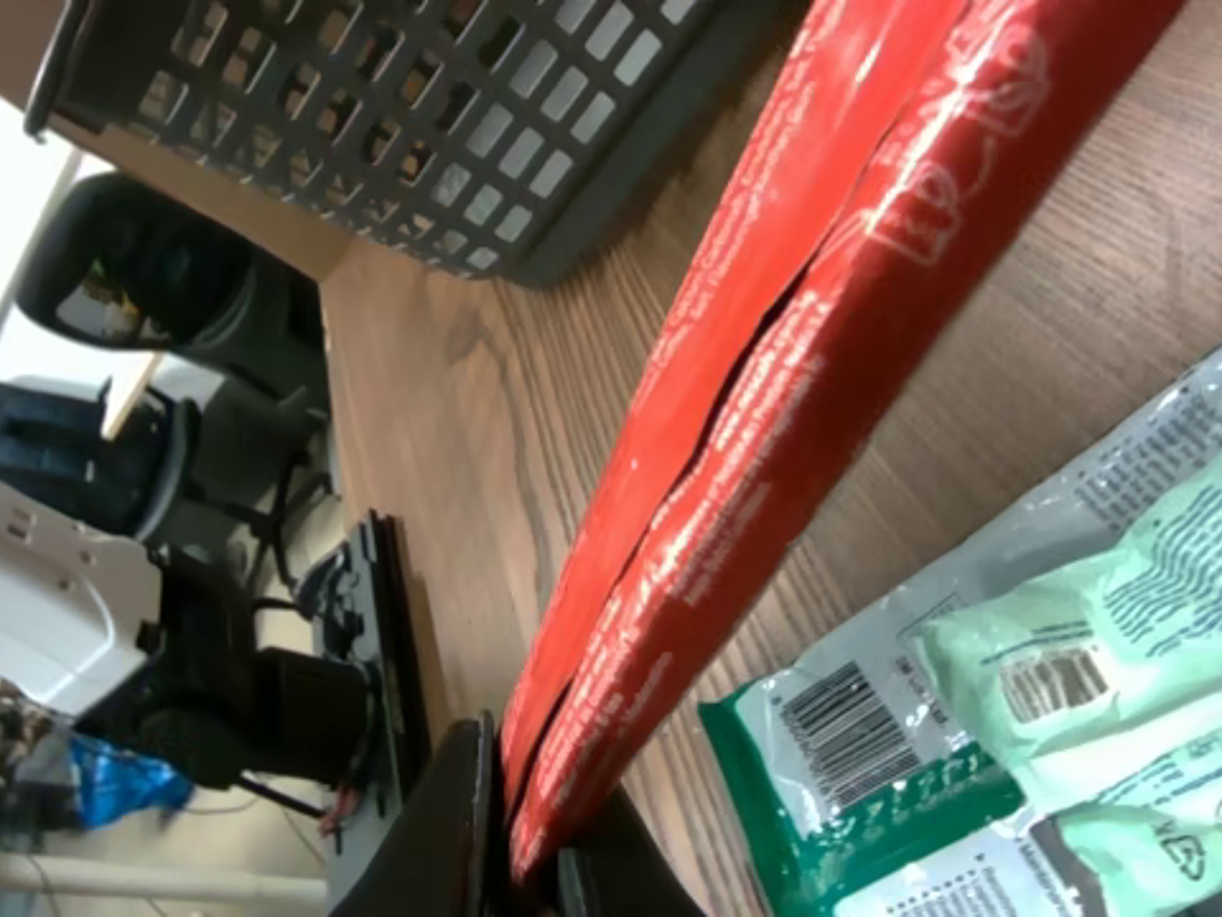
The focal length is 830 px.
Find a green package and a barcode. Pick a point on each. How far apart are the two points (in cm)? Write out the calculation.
Green package: pixel (1154, 638), depth ≈ 18.6 cm
Barcode: pixel (849, 737), depth ≈ 25.1 cm
Offset across the image ≈ 6.2 cm
Depth offset = 25.1 - 18.6 = 6.5 cm
Distance = √(offset across the image² + depth offset²) = √(6.2² + 6.5²) = 9.0 cm
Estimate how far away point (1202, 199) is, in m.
0.240
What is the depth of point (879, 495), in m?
0.287
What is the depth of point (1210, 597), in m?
0.179
